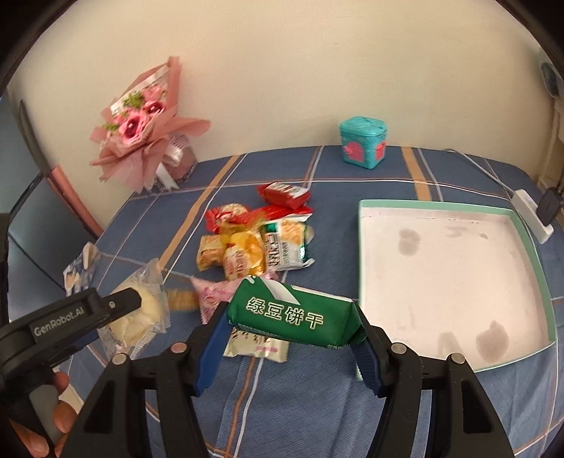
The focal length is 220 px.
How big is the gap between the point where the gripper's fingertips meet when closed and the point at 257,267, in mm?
121

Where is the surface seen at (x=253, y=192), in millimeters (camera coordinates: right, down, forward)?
(-62, -107, 409)

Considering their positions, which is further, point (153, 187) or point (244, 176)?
point (153, 187)

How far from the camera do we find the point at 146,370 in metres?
0.060

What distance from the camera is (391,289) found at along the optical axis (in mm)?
230

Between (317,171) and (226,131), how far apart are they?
0.291 m

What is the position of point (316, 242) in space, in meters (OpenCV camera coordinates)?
(0.042, -0.008, 0.300)

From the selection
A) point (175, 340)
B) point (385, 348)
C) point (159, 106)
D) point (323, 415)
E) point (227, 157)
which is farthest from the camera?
point (227, 157)

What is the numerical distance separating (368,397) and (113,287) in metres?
0.484

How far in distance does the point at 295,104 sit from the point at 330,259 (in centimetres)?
37.3

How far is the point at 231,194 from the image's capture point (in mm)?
425

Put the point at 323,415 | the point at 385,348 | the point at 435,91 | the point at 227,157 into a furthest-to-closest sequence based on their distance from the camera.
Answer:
the point at 227,157, the point at 435,91, the point at 323,415, the point at 385,348

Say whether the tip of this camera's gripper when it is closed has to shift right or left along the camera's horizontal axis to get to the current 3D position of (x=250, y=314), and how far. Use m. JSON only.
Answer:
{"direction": "left", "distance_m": 0.018}

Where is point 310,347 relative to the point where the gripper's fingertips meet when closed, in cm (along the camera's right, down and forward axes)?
(2.5, 7.0, 8.4)

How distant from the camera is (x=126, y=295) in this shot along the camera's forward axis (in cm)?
13.5

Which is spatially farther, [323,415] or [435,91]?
[435,91]

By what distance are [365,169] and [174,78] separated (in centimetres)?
46.4

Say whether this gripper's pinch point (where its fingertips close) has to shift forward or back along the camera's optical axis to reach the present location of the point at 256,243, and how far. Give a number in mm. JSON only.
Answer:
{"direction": "forward", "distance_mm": 117}

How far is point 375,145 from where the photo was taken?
1.128 feet

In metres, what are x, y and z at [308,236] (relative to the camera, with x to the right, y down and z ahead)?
(0.032, -0.016, 0.308)

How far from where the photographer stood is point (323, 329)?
94 millimetres

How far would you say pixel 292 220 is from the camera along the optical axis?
259 mm

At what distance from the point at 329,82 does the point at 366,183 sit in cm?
24.5

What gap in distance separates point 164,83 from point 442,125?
0.696 metres

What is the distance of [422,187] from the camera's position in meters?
0.313

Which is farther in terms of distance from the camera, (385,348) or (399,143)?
(399,143)

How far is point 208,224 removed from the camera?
1.040 ft
